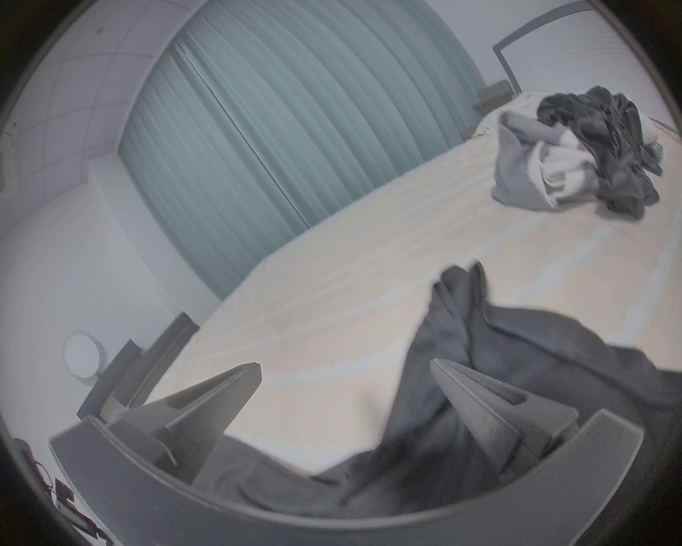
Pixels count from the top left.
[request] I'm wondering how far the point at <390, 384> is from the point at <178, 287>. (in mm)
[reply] Looks like 2489 millimeters.
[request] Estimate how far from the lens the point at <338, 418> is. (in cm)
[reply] Close to 12.2 centimeters.
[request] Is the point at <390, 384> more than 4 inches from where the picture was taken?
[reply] Yes
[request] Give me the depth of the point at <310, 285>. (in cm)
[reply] Looks like 37.0 centimeters.
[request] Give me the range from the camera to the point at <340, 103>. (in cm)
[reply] 94.5 centimeters.
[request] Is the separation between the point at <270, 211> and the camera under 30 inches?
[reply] No
